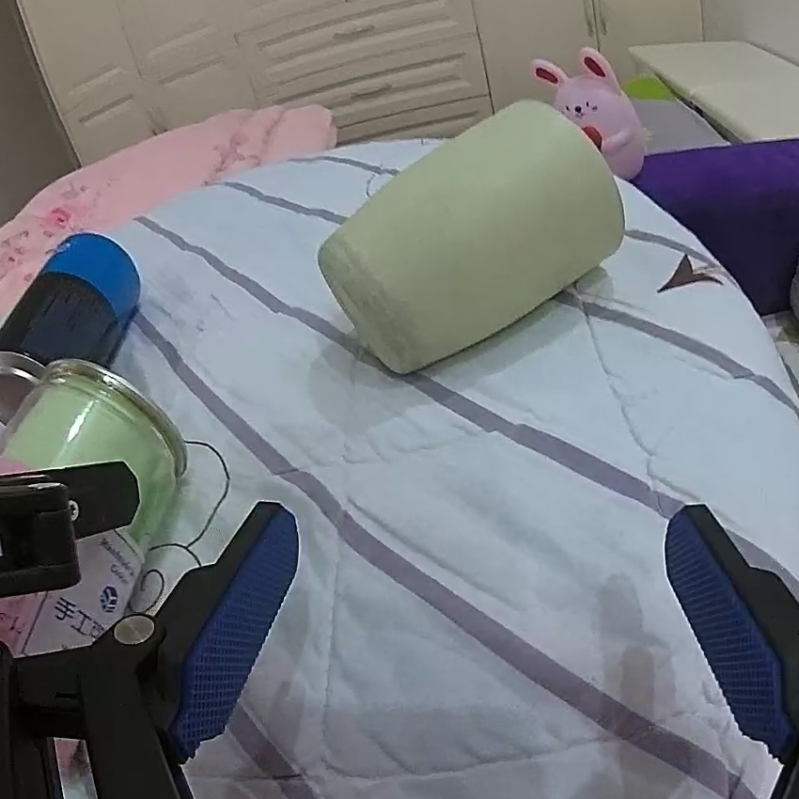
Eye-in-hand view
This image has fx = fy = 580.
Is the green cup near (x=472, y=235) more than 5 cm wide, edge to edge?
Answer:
yes
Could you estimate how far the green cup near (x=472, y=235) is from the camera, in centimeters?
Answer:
19.7 cm
